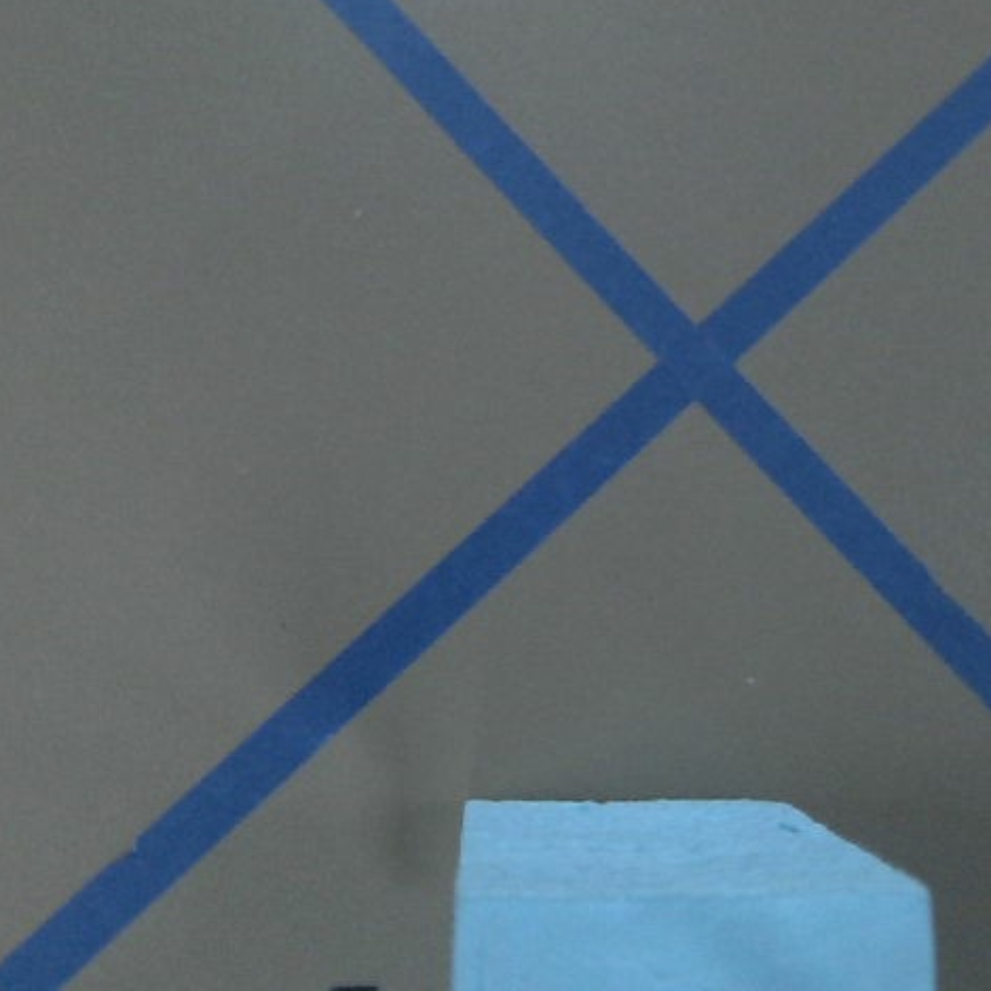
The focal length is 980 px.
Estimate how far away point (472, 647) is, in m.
0.17
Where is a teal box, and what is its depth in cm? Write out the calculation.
Pixel: (632, 894)
Opposite edges: (457, 895), (928, 895)
Apparent span = 928 - 457 = 471 px
Physical span ≈ 5.7 cm
Depth = focal length · physical span / apparent span = 980 · 5.7 / 471 = 11.9 cm
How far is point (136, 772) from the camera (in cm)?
16.7
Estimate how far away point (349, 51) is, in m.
0.18
